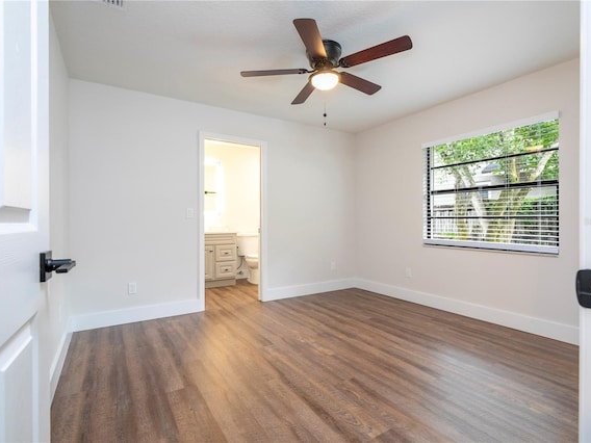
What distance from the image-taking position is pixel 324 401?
1.77 m

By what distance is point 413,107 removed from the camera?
370cm

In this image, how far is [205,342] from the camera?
2.60 meters

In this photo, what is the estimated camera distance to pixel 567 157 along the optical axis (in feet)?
8.78

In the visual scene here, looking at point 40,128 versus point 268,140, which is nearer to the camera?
point 40,128

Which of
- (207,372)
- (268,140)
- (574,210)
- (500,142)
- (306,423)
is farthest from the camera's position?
(268,140)

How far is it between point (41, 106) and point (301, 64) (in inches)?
92.7

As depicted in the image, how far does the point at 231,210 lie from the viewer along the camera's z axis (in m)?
5.71

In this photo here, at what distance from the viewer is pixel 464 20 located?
2.09 m

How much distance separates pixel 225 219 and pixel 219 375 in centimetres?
391

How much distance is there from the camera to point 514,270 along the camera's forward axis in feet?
9.84

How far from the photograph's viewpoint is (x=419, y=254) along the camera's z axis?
387 centimetres

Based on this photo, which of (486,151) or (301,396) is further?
(486,151)

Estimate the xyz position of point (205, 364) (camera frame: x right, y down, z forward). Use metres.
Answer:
(-0.69, 1.09, 2.21)

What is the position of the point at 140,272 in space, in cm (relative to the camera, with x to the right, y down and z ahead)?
(-170, 56, 317)

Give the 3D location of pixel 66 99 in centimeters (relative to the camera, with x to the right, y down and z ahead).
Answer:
(-214, -114, 268)

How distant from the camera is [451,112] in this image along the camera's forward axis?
3536mm

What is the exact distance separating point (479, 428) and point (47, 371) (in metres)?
1.94

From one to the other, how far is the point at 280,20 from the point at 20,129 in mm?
1953

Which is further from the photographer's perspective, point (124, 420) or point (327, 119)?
point (327, 119)

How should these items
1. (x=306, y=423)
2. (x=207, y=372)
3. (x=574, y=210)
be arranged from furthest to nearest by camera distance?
(x=574, y=210)
(x=207, y=372)
(x=306, y=423)

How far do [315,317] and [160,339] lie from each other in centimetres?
160

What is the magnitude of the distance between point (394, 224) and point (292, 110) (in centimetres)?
210
